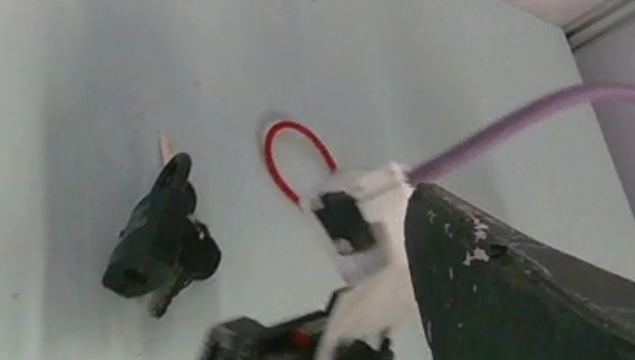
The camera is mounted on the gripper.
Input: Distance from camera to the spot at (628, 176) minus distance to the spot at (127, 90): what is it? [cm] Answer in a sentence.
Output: The gap is 49 centimeters.
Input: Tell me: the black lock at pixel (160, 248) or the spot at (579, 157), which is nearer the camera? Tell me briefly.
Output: Closer: the black lock at pixel (160, 248)
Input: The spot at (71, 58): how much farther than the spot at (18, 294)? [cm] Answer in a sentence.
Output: The gap is 8 centimeters.
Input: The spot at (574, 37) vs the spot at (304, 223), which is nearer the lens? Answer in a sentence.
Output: I'd say the spot at (304, 223).
